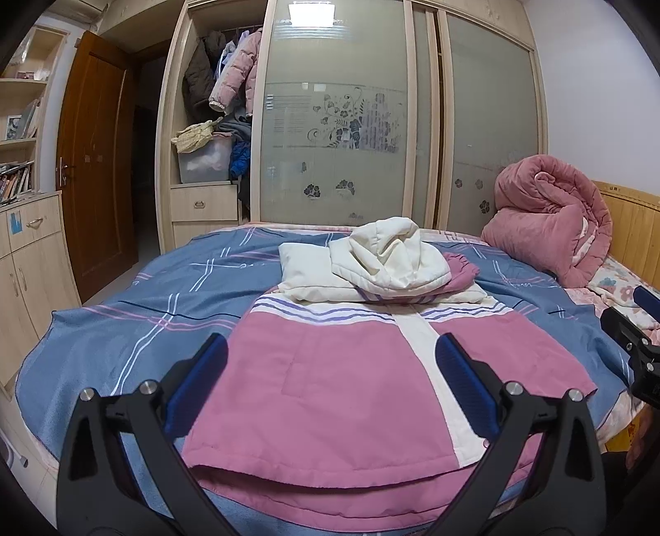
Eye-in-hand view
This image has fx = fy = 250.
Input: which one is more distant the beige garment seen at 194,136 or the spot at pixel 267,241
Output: Between the beige garment seen at 194,136 and the spot at pixel 267,241, the object deeper in the scene is the beige garment seen at 194,136.
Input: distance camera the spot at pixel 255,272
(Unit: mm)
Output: From where the picture was taken, the spot at pixel 255,272 is about 628 millimetres away.
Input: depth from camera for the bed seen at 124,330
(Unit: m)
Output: The bed seen at 124,330 appears at a camera distance of 0.331 metres.
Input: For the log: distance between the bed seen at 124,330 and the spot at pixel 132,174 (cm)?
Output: A straight line from the bed seen at 124,330 to the spot at pixel 132,174 would be 249.5 centimetres long.
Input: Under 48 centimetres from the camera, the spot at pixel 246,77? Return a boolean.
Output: false
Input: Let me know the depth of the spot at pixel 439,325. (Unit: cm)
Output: The spot at pixel 439,325 lies at roughly 43.0 centimetres from the camera.
